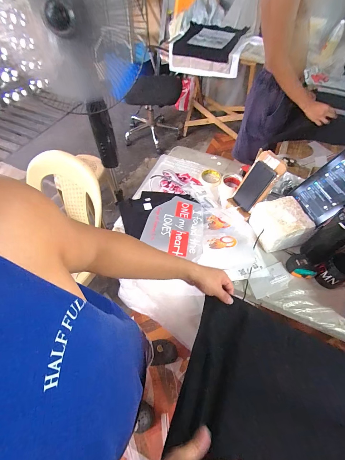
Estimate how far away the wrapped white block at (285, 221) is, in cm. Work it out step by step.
Edge pixels: (258, 242), (308, 215)
Actual size parallel to the image plane ≈ 19.4 cm
Size in pixels = sqrt((308 - 258)^2 + (242 - 215)^2) = 57 px
Focal length ≈ 220 px
Distance = focal length * actual size / size in pixels = 220 * 19.4 / 57 = 74.9 cm
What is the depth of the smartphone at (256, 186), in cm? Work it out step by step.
Edge pixels: (268, 166), (237, 206)
Actual size parallel to the image plane ≈ 17.7 cm
Size in pixels = sqrt((268 - 237)^2 + (206 - 166)^2) = 51 px
Distance = focal length * actual size / size in pixels = 220 * 17.7 / 51 = 76.4 cm
